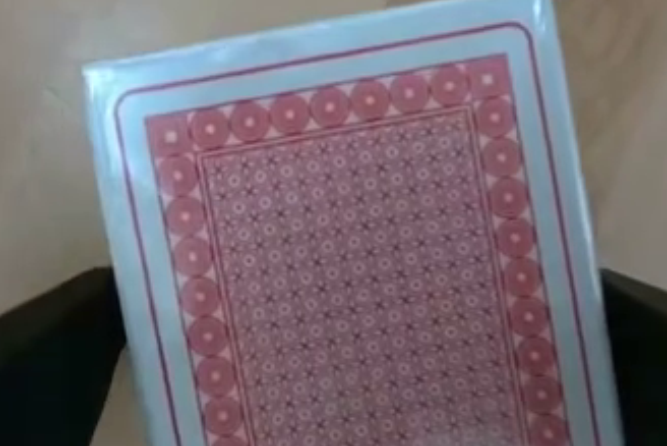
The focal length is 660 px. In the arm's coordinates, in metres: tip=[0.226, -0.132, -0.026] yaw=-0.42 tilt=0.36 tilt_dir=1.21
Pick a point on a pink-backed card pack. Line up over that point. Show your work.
Pink-backed card pack: at (336, 157)
Where the gripper would land: (353, 302)
Gap right in the image ≈ -0.003 m
Gap up in the image ≈ 0.023 m
Image right, in the arm's axes = (cos(yaw), sin(yaw)) = (cos(-0.42), sin(-0.42)) = (0.913, -0.408)
Image up, in the arm's axes = (-sin(yaw), cos(yaw)) = (0.408, 0.913)
Move = gap right × image right + gap up × image up = -0.003 × (0.913, -0.408) + 0.023 × (0.408, 0.913) = (0.007, 0.022) m
New position = tip + move = (0.226, -0.132) + (0.007, 0.022) = (0.233, -0.110) m
Length of the move = √(0.007² + 0.022²) = 0.023 m
Already lined up (within 0.02 m)? 0.023 ≥ 0.02, so no
